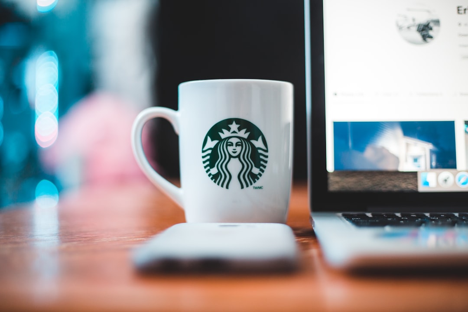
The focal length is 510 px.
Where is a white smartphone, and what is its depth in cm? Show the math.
Pixel: (219, 248)
Edges: (134, 251), (297, 245)
Apparent span = √((297 - 134)² + (251 - 245)²) = 163 px
Real span ≈ 7.6 cm
Distance from the camera = focal length · real span / apparent span = 510 · 7.6 / 163 = 23.8 cm
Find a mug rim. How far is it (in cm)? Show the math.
Pixel: (235, 81)
Edges: (179, 84), (291, 82)
Apparent span = √((291 - 179)² + (84 - 82)²) = 112 px
Real span ≈ 7.3 cm
Distance from the camera = focal length · real span / apparent span = 510 · 7.3 / 112 = 33.2 cm
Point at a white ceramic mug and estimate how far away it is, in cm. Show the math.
Pixel: (228, 149)
Edges: (212, 80), (244, 221)
Apparent span = √((244 - 212)² + (221 - 80)²) = 145 px
Real span ≈ 9.3 cm
Distance from the camera = focal length · real span / apparent span = 510 · 9.3 / 145 = 32.7 cm
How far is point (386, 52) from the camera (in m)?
0.346
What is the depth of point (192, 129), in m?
0.333
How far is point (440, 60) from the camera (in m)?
0.344
